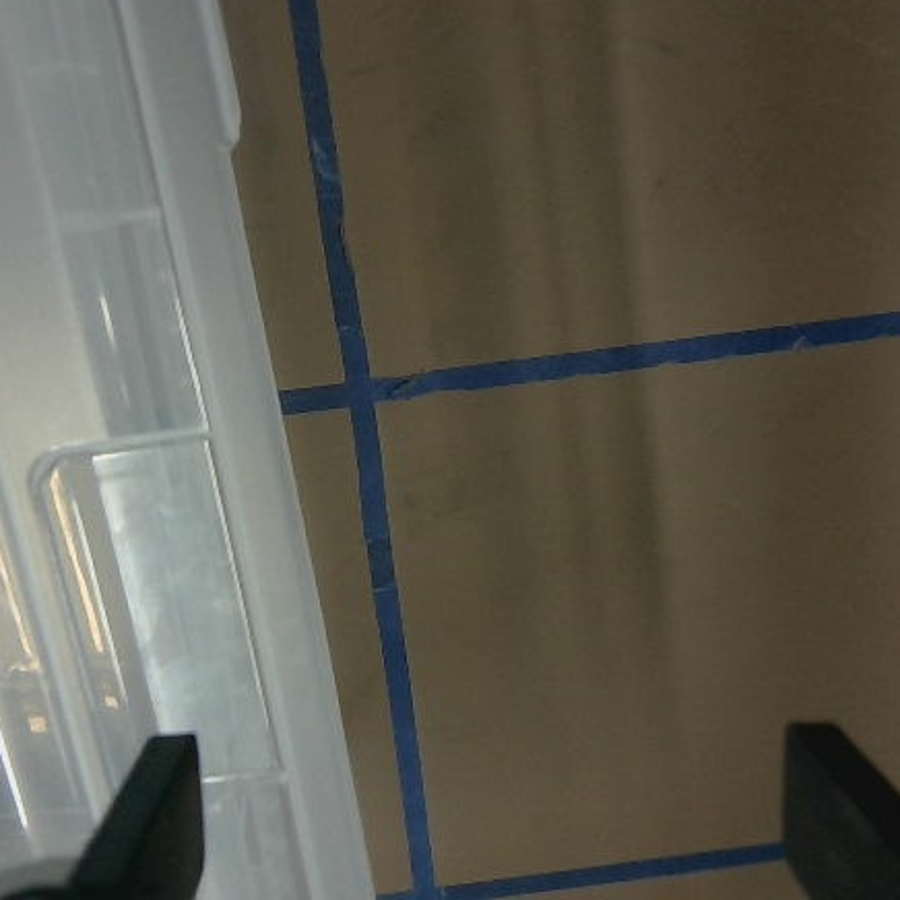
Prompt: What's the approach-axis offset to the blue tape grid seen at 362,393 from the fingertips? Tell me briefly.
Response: 22.5 centimetres more.

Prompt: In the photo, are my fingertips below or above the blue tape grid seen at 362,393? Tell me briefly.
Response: In the photo, the fingertips are below the blue tape grid seen at 362,393.

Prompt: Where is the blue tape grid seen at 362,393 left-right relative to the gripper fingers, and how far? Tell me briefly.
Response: About 3.4 centimetres to the left, I think.

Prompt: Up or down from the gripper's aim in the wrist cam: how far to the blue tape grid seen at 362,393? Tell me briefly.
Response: 3.8 centimetres up.

